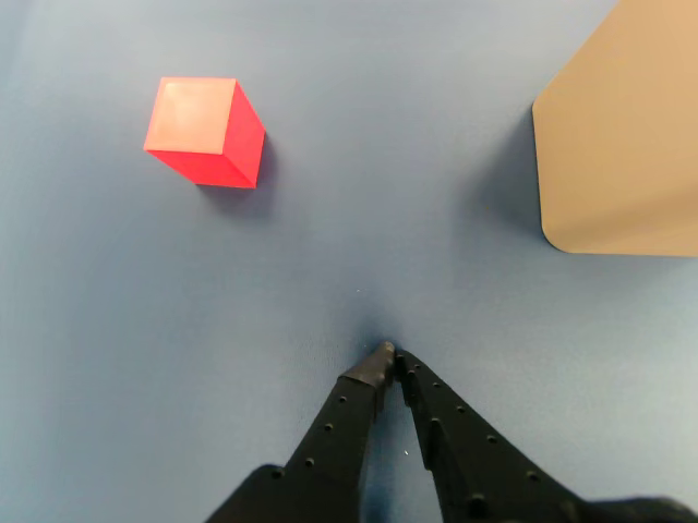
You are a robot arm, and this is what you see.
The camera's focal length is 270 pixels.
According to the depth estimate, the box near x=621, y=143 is 10.2 cm from the camera.
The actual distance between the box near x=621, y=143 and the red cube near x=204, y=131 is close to 17.8 cm.
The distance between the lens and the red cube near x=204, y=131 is 13.1 cm.
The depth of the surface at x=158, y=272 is 16.0 cm.
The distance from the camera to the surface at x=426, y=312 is 14.5 cm.
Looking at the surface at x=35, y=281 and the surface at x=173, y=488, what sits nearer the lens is the surface at x=173, y=488.
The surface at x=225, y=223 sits 16.1 cm from the camera.
